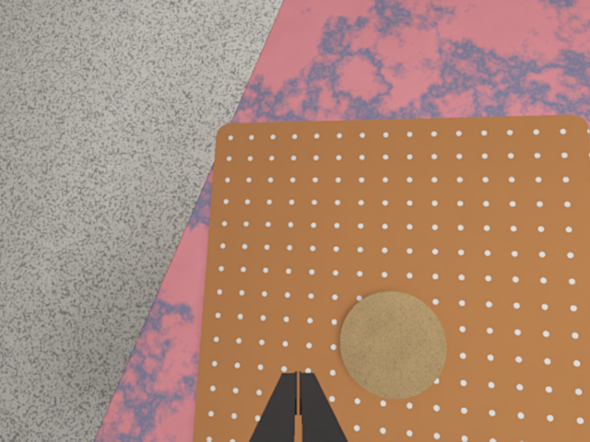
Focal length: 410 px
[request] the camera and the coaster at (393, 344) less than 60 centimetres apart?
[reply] yes
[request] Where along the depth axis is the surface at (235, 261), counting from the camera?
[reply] 41.3 centimetres
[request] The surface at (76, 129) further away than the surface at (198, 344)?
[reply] yes
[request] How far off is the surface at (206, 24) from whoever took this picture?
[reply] 135.6 centimetres
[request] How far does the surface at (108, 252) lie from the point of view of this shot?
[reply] 128.6 centimetres
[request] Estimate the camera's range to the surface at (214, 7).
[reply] 136.1 centimetres
